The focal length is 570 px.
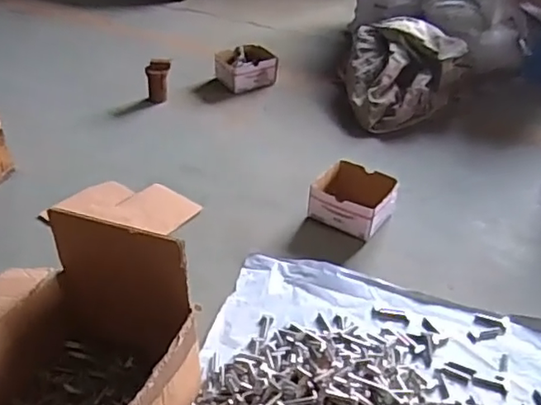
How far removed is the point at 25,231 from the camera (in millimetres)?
1246

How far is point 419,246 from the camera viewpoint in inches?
48.86

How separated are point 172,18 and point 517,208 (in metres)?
1.557

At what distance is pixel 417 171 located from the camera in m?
1.455

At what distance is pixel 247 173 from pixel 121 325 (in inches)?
25.58

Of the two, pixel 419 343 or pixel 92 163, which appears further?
pixel 92 163

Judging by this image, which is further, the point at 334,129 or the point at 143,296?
the point at 334,129

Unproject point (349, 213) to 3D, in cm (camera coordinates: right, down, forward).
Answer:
(16.2, 2.2, 120.7)

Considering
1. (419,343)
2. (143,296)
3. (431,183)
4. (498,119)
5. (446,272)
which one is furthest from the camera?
(498,119)

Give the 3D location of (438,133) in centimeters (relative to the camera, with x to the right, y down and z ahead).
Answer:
(48.0, -19.9, 169.1)

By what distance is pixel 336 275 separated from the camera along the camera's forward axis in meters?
1.133

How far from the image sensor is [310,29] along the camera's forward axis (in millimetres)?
2251

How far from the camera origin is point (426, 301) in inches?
43.48

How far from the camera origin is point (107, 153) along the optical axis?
1.484m

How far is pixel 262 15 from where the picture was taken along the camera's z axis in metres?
2.385

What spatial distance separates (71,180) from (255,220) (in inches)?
18.50

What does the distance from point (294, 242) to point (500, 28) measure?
1.087 m

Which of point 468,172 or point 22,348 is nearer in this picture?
point 22,348

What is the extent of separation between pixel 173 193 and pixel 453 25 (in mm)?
1117

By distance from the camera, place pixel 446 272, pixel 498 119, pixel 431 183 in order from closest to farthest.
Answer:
pixel 446 272, pixel 431 183, pixel 498 119

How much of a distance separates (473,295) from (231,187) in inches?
22.81

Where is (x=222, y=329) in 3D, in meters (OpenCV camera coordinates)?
(-0.086, 0.225, 1.012)

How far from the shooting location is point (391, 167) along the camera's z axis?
4.788ft
